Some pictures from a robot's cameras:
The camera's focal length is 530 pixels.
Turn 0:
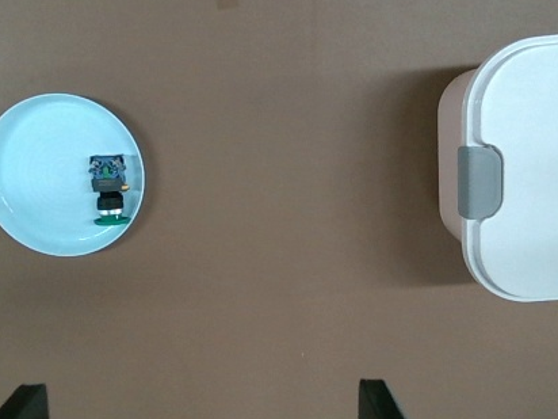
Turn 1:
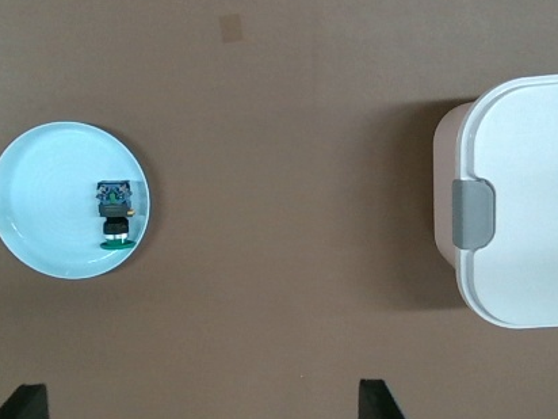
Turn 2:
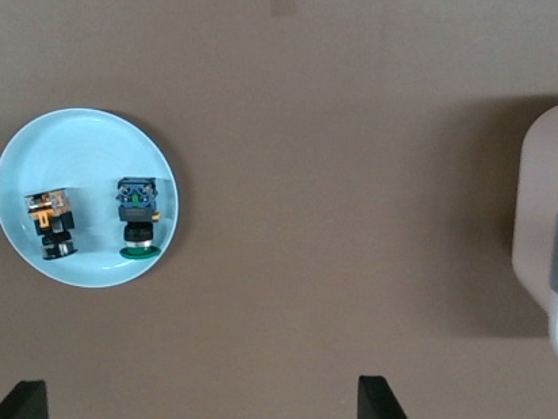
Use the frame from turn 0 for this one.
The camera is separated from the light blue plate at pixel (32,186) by 58 centimeters.
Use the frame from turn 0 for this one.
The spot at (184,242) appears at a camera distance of 62 centimeters.
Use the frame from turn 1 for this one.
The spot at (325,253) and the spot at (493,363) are 26 centimeters apart.
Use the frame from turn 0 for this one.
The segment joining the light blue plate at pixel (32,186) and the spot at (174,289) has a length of 20 centimeters.
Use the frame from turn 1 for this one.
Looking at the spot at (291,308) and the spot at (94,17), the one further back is the spot at (291,308).
